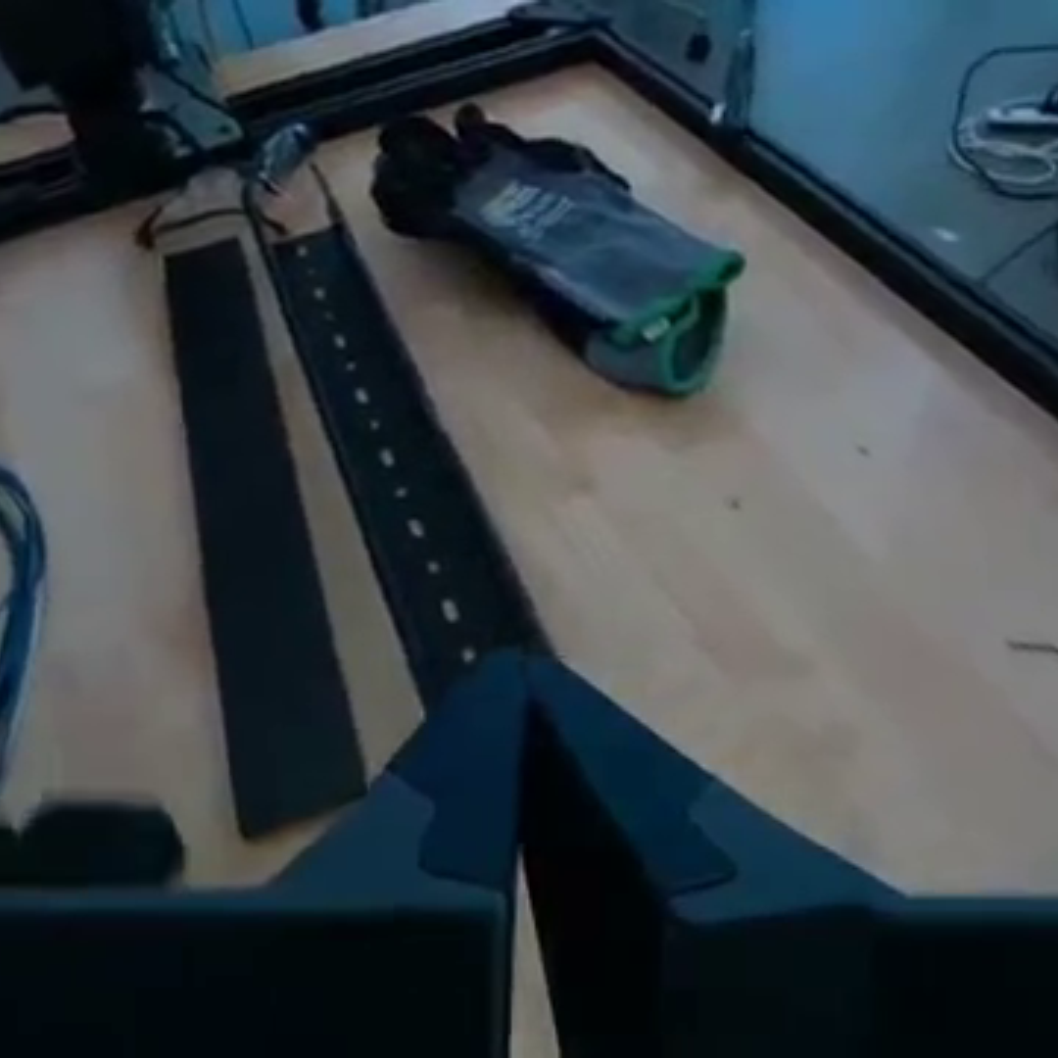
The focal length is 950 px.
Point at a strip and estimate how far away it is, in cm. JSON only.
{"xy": [295, 765], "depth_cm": 37.8}
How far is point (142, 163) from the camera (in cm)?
65.4
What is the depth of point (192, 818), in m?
0.376
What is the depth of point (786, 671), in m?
0.391
